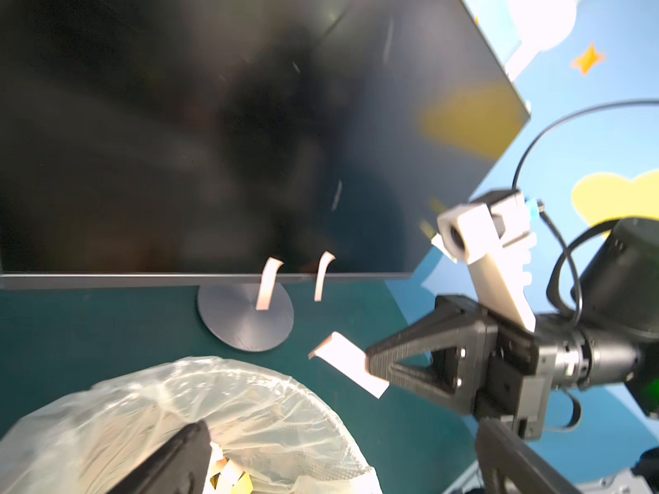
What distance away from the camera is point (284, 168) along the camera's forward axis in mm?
294

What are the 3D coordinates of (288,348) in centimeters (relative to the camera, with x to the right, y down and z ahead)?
(-8.1, 19.3, 54.9)

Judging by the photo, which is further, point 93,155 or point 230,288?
point 230,288

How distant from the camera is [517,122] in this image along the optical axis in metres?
0.452

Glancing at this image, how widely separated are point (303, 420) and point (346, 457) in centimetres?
4.4

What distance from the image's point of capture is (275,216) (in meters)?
0.329

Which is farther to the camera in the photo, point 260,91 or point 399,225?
point 399,225

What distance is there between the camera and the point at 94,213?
0.769 feet

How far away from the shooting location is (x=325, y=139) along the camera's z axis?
0.970ft

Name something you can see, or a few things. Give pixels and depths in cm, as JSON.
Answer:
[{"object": "pink sticky note", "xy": [342, 357], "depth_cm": 18.3}]

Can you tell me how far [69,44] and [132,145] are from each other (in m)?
0.058

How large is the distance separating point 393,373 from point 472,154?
38.9 cm

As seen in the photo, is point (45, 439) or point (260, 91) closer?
point (45, 439)

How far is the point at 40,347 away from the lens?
363 millimetres

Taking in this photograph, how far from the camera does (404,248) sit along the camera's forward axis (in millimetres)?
536

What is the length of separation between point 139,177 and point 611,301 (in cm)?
37.0

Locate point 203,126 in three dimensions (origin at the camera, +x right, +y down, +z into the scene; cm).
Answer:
(-10.0, -8.9, 23.4)

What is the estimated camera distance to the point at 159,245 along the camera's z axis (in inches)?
11.03
